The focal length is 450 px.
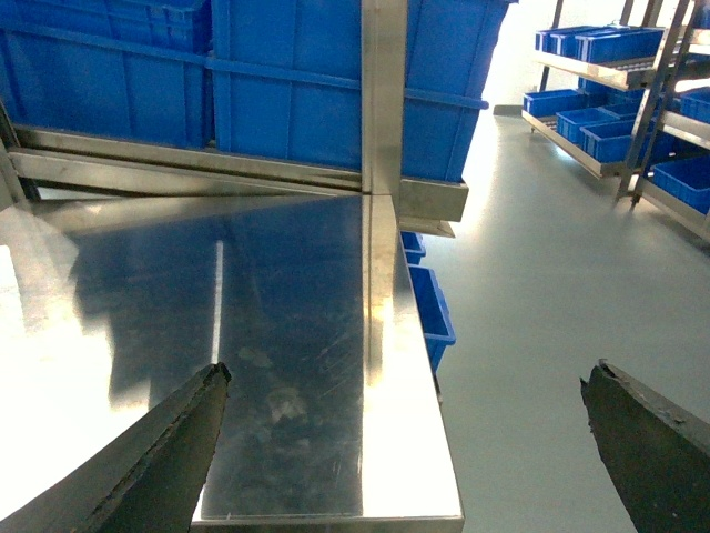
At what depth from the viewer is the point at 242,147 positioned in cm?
79.5

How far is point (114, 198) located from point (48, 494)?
800mm

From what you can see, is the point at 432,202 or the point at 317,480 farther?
the point at 432,202

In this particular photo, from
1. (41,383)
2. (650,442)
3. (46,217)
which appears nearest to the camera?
(650,442)

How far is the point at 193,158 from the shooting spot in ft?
2.512

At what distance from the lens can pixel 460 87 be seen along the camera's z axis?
2.446 ft

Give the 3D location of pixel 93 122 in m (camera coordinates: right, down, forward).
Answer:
(-0.494, -0.285, 0.816)

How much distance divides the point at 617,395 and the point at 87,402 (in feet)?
1.291

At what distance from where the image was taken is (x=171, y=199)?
740 millimetres

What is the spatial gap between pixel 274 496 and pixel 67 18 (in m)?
0.835

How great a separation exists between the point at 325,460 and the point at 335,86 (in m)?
0.614

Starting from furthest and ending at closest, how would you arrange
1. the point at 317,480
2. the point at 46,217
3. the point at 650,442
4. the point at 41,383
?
1. the point at 46,217
2. the point at 41,383
3. the point at 317,480
4. the point at 650,442

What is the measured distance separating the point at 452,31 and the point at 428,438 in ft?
2.081

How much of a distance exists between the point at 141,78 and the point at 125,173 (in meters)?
0.181

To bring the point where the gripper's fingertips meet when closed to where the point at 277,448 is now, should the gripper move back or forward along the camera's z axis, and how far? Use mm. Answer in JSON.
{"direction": "forward", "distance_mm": 219}

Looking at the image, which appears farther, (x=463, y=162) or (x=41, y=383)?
(x=463, y=162)

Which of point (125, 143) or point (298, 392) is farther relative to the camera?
point (125, 143)

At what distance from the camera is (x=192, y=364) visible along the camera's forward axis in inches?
15.66

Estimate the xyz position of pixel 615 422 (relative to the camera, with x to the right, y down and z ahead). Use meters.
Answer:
(0.050, 0.029, 0.088)

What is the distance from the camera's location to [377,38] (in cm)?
63.1

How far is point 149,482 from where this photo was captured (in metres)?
0.074

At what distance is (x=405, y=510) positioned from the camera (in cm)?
28.1

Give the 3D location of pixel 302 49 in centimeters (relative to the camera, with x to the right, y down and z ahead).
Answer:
(-9.6, -36.5, 71.0)

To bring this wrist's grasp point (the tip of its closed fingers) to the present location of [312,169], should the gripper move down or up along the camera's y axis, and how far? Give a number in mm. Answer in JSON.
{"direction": "up", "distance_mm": 212}

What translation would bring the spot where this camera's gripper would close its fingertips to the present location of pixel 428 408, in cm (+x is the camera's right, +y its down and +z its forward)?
(4.4, 8.1, 25.3)

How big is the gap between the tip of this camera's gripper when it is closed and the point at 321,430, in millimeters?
254

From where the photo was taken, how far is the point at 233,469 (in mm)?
306
